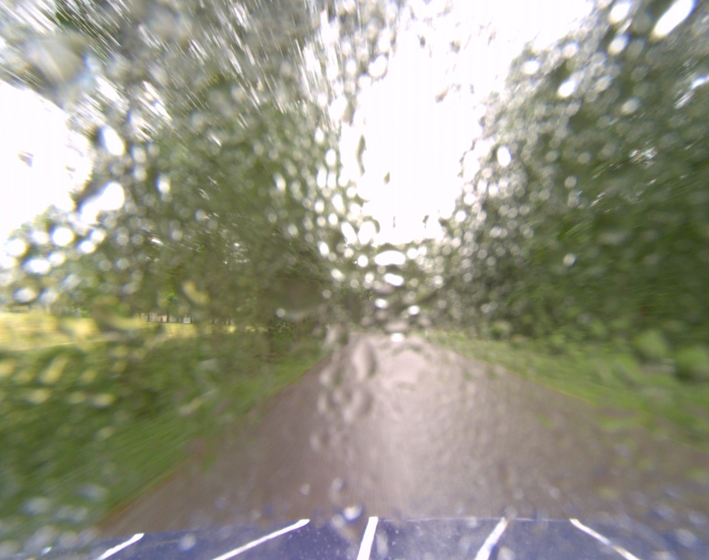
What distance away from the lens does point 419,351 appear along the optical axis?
1900 centimetres

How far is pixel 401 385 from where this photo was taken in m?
9.59

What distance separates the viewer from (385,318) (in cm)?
7718

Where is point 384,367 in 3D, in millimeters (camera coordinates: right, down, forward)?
(1095, 3007, 13067)

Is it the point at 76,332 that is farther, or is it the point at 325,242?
the point at 76,332

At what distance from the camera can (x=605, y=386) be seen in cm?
732

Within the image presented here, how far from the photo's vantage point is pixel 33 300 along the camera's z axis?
7370 cm

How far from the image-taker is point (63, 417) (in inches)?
233

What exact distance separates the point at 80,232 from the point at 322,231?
593cm

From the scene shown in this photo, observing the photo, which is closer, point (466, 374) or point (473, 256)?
point (466, 374)

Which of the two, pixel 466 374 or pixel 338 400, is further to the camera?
pixel 466 374

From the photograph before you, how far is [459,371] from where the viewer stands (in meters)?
12.0

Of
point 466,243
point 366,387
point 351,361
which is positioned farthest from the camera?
point 466,243

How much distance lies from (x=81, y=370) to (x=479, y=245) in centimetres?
2422

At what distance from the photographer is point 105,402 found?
6.17 m

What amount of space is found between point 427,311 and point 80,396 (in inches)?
1943

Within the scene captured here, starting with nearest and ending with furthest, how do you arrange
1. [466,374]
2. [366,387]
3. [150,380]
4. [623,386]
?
1. [623,386]
2. [150,380]
3. [366,387]
4. [466,374]

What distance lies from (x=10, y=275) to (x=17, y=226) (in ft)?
30.8

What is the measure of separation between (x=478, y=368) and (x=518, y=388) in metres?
3.55

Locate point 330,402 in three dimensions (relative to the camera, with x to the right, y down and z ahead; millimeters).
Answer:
(-463, 2501, 7806)

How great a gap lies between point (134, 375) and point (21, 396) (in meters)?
1.58

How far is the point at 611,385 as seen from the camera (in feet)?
23.6

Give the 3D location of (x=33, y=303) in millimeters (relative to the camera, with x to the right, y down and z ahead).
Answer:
(-59120, 4779, 76041)
